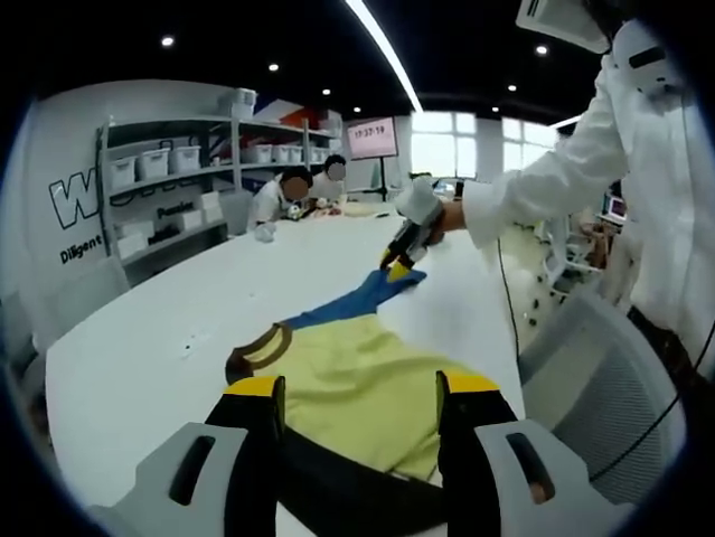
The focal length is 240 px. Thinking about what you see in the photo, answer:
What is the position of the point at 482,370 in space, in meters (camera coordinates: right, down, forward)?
(0.192, 0.158, 0.304)

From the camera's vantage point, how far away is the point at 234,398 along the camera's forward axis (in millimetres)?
76

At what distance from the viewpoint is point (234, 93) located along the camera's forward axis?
191.9cm

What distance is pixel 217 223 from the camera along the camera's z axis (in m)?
2.057

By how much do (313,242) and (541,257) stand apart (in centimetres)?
326.5

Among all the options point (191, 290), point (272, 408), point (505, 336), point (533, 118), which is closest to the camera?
point (272, 408)

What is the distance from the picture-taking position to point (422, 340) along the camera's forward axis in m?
0.390

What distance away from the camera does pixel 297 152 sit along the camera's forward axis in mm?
3239

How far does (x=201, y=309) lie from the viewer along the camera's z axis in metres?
0.500

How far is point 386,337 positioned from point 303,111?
5003mm

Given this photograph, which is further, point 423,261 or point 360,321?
point 423,261

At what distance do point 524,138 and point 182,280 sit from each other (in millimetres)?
6242

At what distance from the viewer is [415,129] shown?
470.2cm

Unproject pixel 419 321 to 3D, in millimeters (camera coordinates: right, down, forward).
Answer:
(119, 103, 441)

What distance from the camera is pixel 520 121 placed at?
3.701 m

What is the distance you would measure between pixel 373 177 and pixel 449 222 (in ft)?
6.255

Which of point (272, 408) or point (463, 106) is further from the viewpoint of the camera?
point (463, 106)

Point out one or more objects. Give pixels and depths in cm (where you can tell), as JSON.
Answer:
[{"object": "black band", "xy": [336, 481]}, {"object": "white table", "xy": [168, 324], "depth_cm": 42.8}, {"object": "white coat", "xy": [627, 169]}, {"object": "grey mesh chair", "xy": [603, 369]}, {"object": "brown collar", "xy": [259, 345], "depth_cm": 37.6}]
